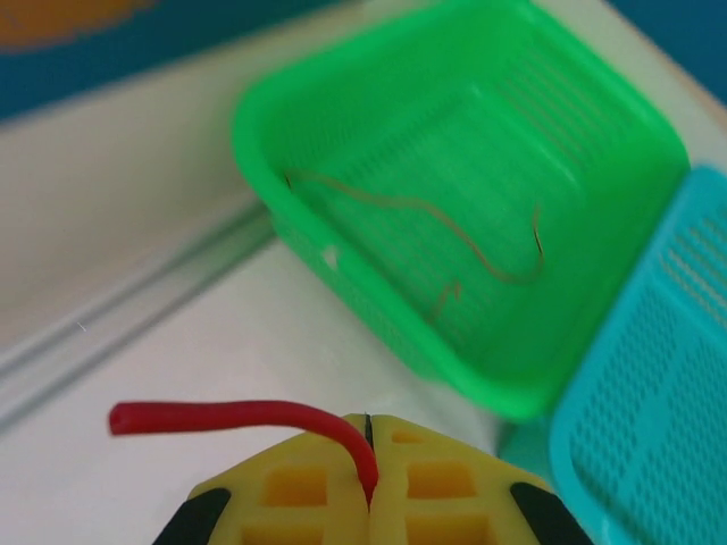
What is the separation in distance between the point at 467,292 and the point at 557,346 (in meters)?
0.112

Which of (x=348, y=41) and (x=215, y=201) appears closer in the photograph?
(x=348, y=41)

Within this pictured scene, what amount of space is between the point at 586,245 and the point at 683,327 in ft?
0.517

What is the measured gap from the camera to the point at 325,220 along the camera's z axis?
1.145 feet

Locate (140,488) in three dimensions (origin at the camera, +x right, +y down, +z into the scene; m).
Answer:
(-0.123, 0.119, 0.243)

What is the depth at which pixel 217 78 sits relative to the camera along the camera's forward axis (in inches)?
9.79

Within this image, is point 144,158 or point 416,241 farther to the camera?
point 416,241

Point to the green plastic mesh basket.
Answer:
(375,298)

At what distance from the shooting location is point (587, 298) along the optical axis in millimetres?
285

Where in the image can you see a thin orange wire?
(432, 211)

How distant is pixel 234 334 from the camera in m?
0.296

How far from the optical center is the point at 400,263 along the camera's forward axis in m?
0.356

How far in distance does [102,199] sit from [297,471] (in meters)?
0.234

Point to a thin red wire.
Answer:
[228,417]

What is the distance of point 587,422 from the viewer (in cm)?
34.9

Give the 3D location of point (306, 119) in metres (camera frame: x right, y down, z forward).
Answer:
(-0.041, -0.107, 0.315)

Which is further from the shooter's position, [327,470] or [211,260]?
[211,260]

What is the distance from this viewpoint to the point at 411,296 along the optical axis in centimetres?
34.7

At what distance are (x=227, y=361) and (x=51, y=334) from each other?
0.105 metres

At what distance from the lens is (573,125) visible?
459 mm
